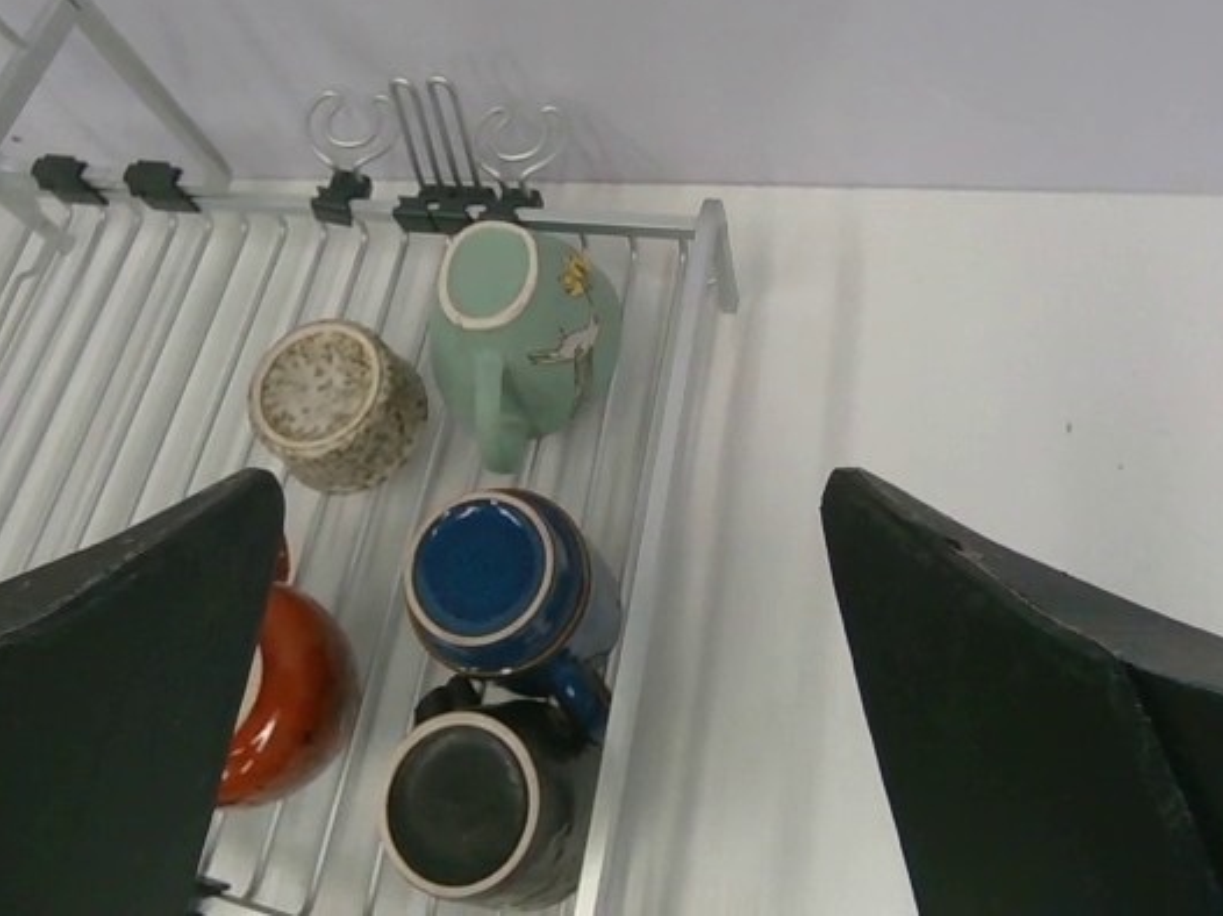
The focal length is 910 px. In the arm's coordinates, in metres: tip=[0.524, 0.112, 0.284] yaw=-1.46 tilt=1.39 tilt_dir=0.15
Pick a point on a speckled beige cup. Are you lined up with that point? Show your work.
Speckled beige cup: pixel (338, 405)
Going straight down, the gripper lands at: (686, 726)
Gap right in the picture ≈ -0.132 m
Gap up in the picture ≈ 0.117 m
Picture right, in the arm's axes = (cos(yaw), sin(yaw)) = (cos(-1.46), sin(-1.46)) = (0.111, -0.994)
Picture up, in the arm's axes = (-sin(yaw), cos(yaw)) = (0.994, 0.111)
Move = gap right × picture right + gap up × picture up = -0.132 × (0.111, -0.994) + 0.117 × (0.994, 0.111) = (0.102, 0.144) m
Goal = tip + move = (0.524, 0.112) + (0.102, 0.144) = (0.626, 0.256) m
Distance to move = √(0.102² + 0.144²) = 0.176 m
Lined up (within 0.02 m)? 0.176 ≥ 0.02, so no
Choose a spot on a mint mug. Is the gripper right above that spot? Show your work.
Mint mug: pixel (524, 321)
Going straight down, the gripper lands at: (686, 726)
Gap right in the picture ≈ -0.046 m
Gap up in the picture ≈ 0.135 m
Picture right, in the arm's axes = (cos(yaw), sin(yaw)) = (cos(-1.46), sin(-1.46)) = (0.111, -0.994)
Picture up, in the arm's axes = (-sin(yaw), cos(yaw)) = (0.994, 0.111)
Move = gap right × picture right + gap up × picture up = -0.046 × (0.111, -0.994) + 0.135 × (0.994, 0.111) = (0.129, 0.061) m
Goal = tip + move = (0.524, 0.112) + (0.129, 0.061) = (0.653, 0.173) m
Distance to move = √(0.129² + 0.061²) = 0.143 m
Lined up (within 0.02 m)? 0.143 ≥ 0.02, so no
